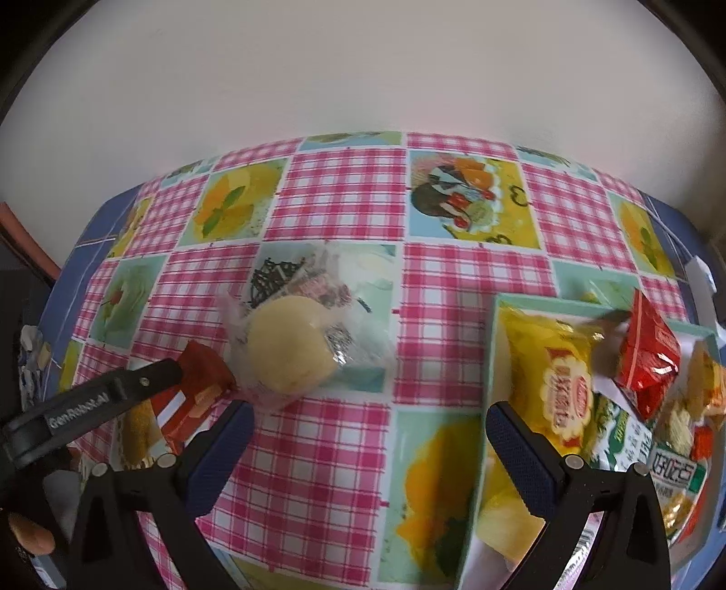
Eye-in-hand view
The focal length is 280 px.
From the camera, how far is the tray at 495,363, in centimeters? Close to 14 cm.
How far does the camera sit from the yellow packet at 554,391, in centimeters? It's roughly 11 cm from the lens.
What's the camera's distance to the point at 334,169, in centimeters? I'd estimate 25 cm.
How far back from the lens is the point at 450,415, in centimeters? Approximately 15 cm.
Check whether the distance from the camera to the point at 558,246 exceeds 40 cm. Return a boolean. False
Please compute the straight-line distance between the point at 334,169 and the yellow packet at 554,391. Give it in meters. Close to 0.27 m.
